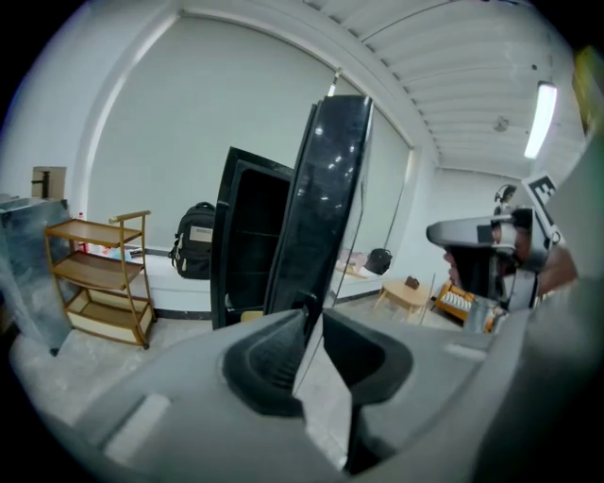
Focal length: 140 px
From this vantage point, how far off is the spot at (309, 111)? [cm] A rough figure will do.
98 cm
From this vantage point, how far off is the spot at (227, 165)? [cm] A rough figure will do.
22 cm
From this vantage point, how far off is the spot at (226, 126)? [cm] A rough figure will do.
75 cm
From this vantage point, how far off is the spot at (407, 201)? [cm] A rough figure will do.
196 cm
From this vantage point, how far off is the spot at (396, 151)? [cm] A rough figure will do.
168 cm
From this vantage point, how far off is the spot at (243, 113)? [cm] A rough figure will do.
77 cm
